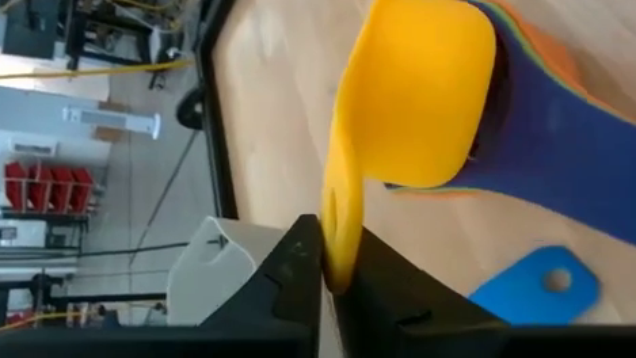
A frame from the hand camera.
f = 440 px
> Any idea how far the spot at (497, 232) is from the yellow cup near (412, 106)?
approx. 114 millimeters
> Any idea how far the spot at (63, 305) is from the spot at (61, 57)?
approx. 2263 millimeters
> Any idea how far the spot at (235, 6) is from the spot at (625, 282)?
approx. 509 millimeters
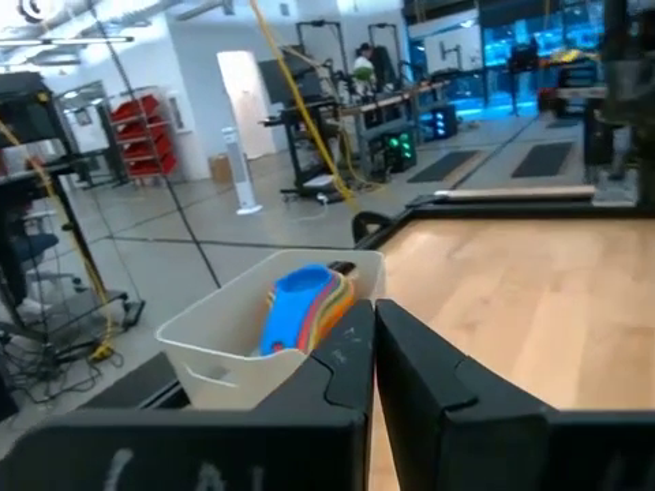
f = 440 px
> Any idea how far the spot at (261, 302) is from the spot at (520, 285)?
approx. 287 millimeters
> Any idea how far the spot at (18, 420) is from the spot at (71, 313)?
approx. 907 millimeters
> Any idea how far the spot at (580, 291) is from the spot at (650, 325)?
approx. 81 millimeters
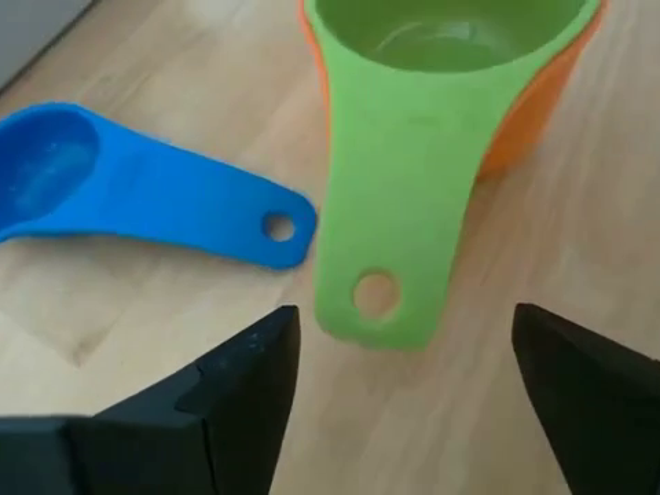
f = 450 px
> Any idea how far the green cup near (435, 83) is from the spot at (366, 371)?
approx. 82 millimeters
> Any idea how far the spot at (641, 473) is from the spot at (220, 154)?
approx. 162 millimeters
> Any idea how far the spot at (432, 263) is from the spot at (164, 219)?
approx. 94 millimeters
